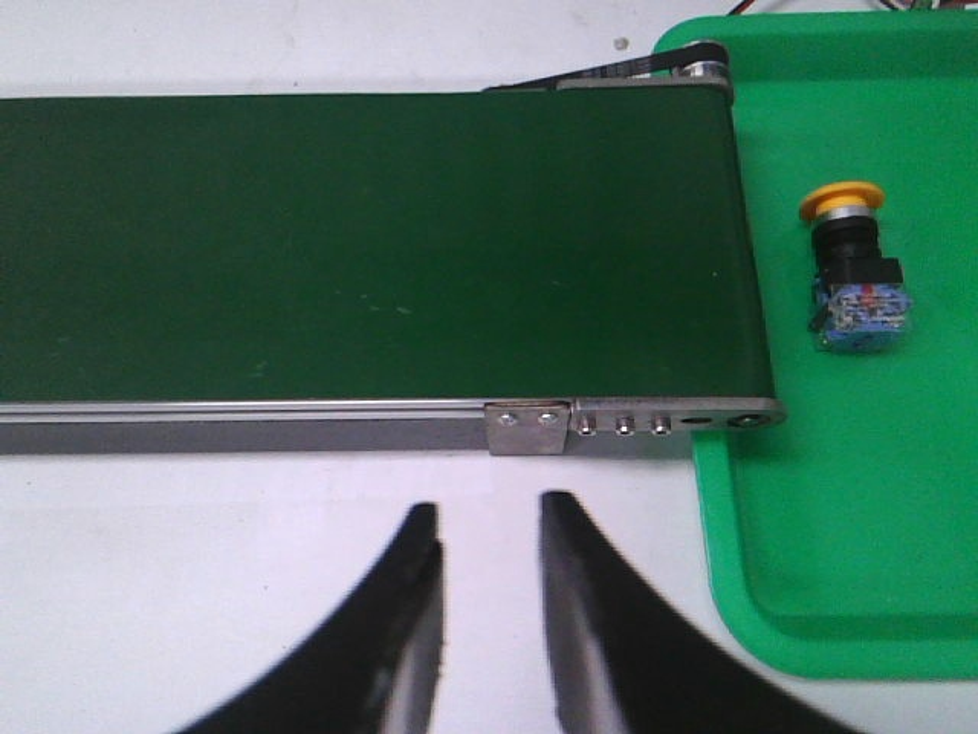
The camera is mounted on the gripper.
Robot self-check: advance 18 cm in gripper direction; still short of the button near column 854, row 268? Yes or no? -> yes
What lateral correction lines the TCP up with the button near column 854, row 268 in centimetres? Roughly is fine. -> right by 16 cm
